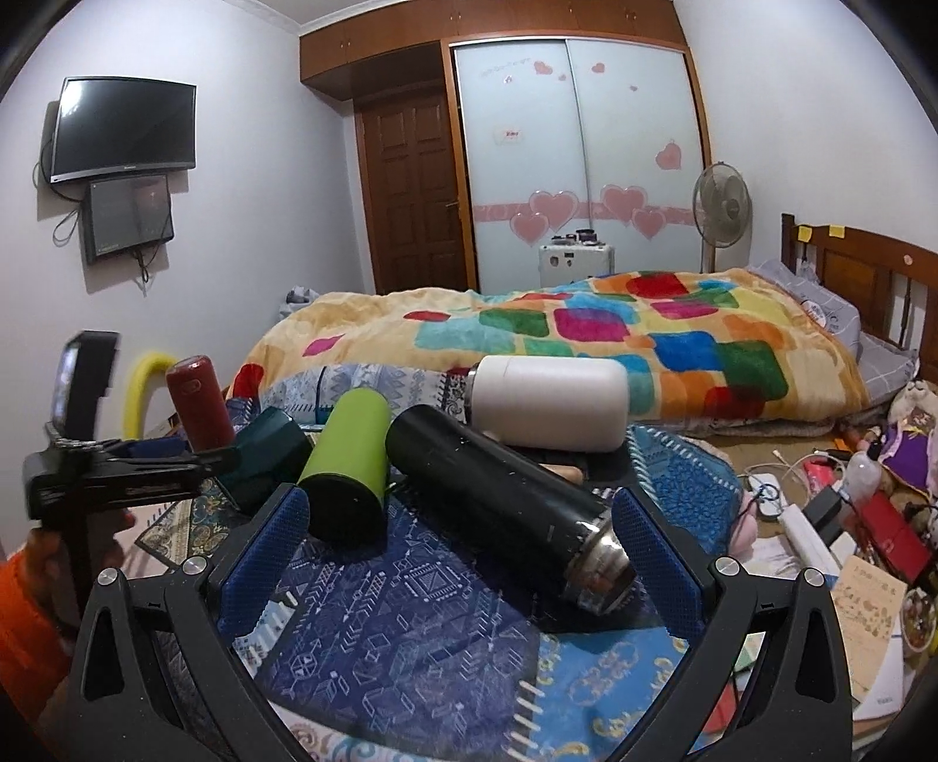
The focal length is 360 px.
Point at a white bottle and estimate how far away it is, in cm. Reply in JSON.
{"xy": [551, 403], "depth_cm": 27.9}
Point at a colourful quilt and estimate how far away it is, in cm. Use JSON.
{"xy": [721, 345], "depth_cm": 59.5}
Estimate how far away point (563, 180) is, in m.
1.729
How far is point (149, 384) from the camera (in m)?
0.978
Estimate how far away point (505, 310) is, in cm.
76.2
